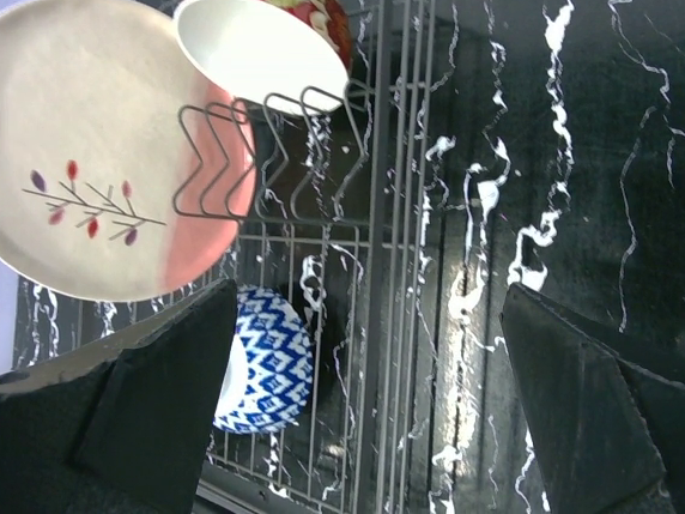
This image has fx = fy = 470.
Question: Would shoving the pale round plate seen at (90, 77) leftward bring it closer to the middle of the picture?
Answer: No.

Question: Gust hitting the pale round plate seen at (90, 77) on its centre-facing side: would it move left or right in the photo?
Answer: Left.

